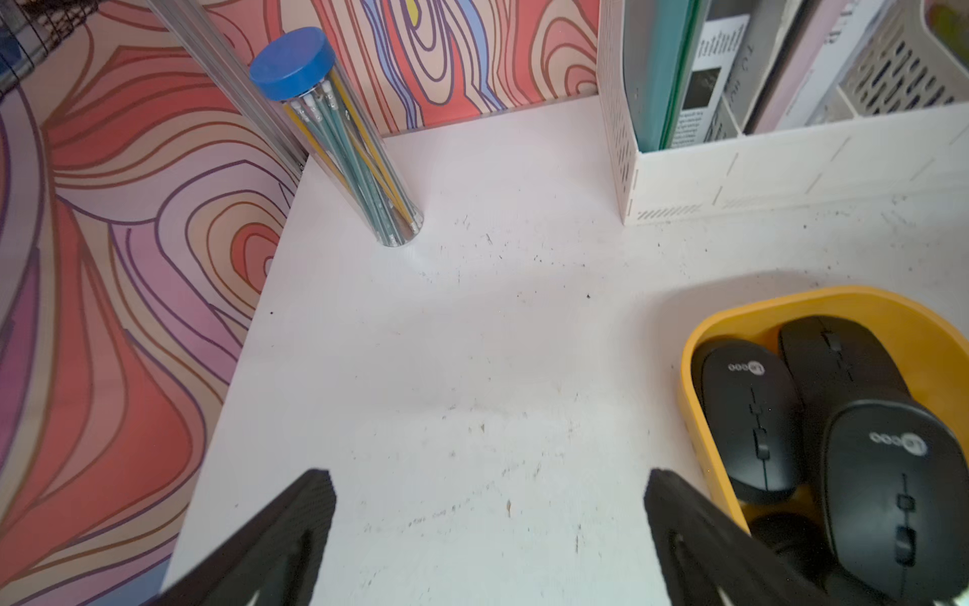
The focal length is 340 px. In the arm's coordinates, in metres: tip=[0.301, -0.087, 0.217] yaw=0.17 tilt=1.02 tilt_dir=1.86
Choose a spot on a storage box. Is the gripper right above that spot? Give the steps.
Storage box: at (863, 304)
Going straight down, the gripper lands at: (534, 506)
Error right in the image ~ 0.239 m
Error up in the image ~ 0.111 m
Image right, in the arm's axes = (cos(yaw), sin(yaw)) = (cos(0.17), sin(0.17)) = (0.986, 0.169)
Image up, in the arm's axes = (-sin(yaw), cos(yaw)) = (-0.169, 0.986)
Move = error right * image right + error up * image up = 0.239 * (0.986, 0.169) + 0.111 * (-0.169, 0.986) = (0.217, 0.150) m
Target = tip + move = (0.301, -0.087) + (0.217, 0.150) = (0.518, 0.063) m
Length of the move = sqrt(0.217**2 + 0.150**2) = 0.264 m
Lined up (within 0.02 m)? 0.264 >= 0.02, so no
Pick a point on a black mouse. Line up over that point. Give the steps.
Black mouse: at (742, 377)
Going straight down, the gripper lands at: (534, 506)
Error right in the image ~ 0.150 m
Error up in the image ~ 0.070 m
Image right, in the arm's axes = (cos(yaw), sin(yaw)) = (cos(0.17), sin(0.17)) = (0.986, 0.169)
Image up, in the arm's axes = (-sin(yaw), cos(yaw)) = (-0.169, 0.986)
Move = error right * image right + error up * image up = 0.150 * (0.986, 0.169) + 0.070 * (-0.169, 0.986) = (0.136, 0.094) m
Target = tip + move = (0.301, -0.087) + (0.136, 0.094) = (0.437, 0.007) m
Length of the move = sqrt(0.136**2 + 0.094**2) = 0.165 m
Lined up before the move (within 0.02 m)? 0.165 >= 0.02, so no
